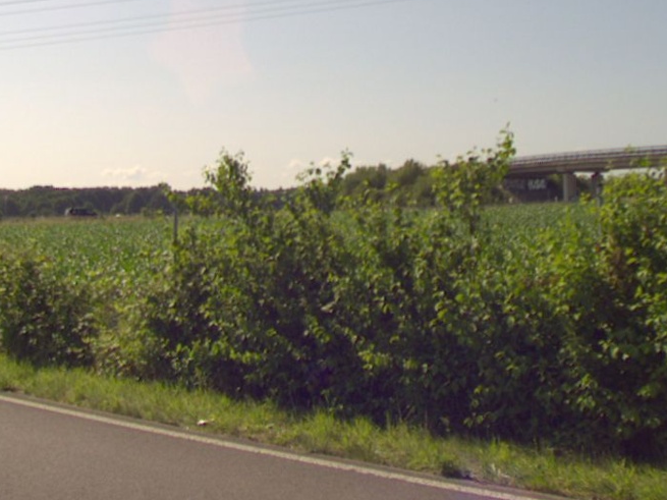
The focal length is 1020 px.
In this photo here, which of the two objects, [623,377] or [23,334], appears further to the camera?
[23,334]

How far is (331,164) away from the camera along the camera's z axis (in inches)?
379

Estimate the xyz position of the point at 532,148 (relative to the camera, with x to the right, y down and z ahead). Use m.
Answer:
(1.66, -0.84, 8.83)

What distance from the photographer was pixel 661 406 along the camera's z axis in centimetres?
765

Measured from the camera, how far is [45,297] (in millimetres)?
12821

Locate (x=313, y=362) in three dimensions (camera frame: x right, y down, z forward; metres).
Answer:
(-0.20, 0.99, 9.32)

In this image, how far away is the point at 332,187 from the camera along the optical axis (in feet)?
31.8

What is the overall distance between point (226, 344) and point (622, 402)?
12.9 feet

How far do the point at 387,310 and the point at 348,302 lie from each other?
79 centimetres

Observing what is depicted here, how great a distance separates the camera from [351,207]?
30.1ft

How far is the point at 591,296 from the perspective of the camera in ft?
24.5

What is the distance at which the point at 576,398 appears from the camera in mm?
7871

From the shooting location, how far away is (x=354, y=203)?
356 inches

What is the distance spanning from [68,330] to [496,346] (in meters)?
6.02

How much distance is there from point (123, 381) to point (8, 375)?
1.42 metres

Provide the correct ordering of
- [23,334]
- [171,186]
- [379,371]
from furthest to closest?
1. [23,334]
2. [171,186]
3. [379,371]

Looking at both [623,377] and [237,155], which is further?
[237,155]

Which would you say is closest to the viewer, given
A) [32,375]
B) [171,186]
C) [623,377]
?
[623,377]

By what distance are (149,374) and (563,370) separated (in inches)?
197

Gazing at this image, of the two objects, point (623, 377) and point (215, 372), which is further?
point (215, 372)

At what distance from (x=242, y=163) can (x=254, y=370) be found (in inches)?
80.4

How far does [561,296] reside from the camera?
8298mm

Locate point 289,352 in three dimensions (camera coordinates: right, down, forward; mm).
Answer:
(-419, 916, 9391)
